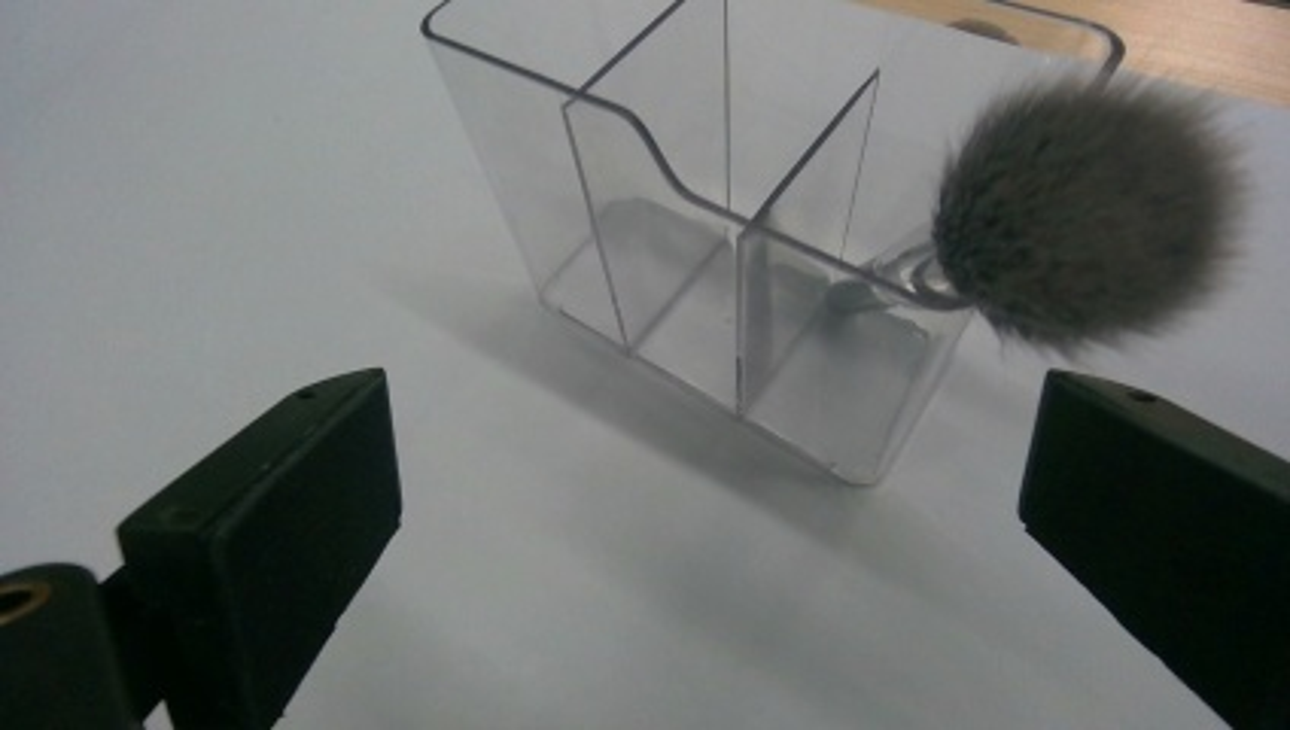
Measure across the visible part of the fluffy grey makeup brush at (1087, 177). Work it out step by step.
Real size ~ 2.5 cm
Endpoints: (1081, 345), (1091, 87)
Size in pixels = sqrt((1091 - 1081)**2 + (345 - 87)**2) = 258 px
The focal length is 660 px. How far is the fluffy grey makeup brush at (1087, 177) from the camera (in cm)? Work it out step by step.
Distance from the camera = focal length * real size / size in pixels = 660 * 2.5 / 258 = 6.4 cm
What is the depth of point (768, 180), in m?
0.202
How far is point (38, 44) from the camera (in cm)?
36.2
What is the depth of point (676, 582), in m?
0.176
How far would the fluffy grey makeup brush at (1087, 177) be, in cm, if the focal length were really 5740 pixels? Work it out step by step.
Distance from the camera = focal length * real size / size in pixels = 5740 * 2.5 / 258 = 55.6 cm
